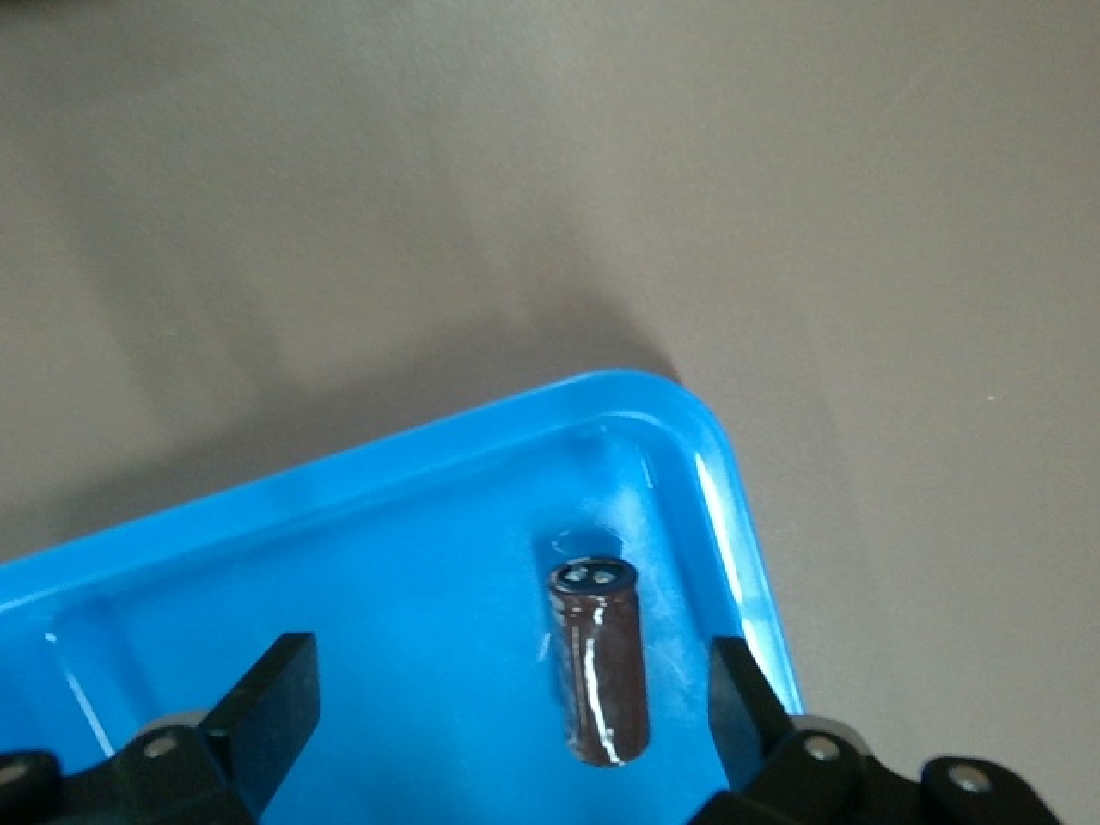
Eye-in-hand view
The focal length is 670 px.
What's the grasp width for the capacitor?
Approx. 2.6 centimeters.
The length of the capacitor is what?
Approx. 6.8 centimeters.
